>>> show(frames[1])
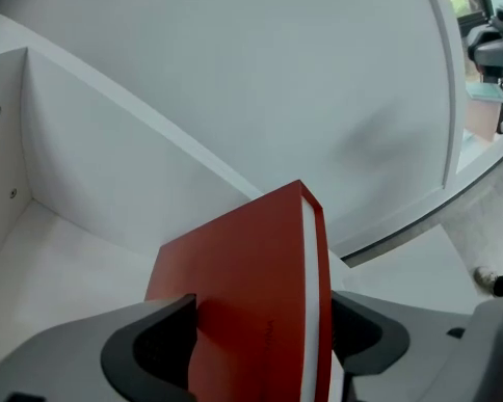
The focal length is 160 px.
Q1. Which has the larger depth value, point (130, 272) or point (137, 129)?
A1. Point (130, 272).

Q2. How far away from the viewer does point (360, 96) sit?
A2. 37.4 centimeters.

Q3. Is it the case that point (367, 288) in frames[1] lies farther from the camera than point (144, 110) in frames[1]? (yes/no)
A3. Yes.

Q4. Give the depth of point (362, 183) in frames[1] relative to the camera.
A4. 61.1 centimeters.

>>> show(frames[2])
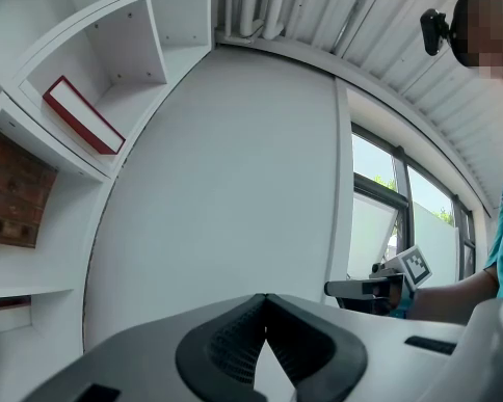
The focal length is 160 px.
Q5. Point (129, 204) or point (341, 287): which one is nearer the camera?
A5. Point (341, 287).

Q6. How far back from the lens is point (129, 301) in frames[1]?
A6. 19.6 centimeters.

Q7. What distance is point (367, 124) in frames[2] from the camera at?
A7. 127.9 centimeters.

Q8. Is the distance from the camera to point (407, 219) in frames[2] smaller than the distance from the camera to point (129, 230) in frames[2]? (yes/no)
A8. No.

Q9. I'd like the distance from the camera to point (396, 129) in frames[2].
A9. 116.2 centimeters.

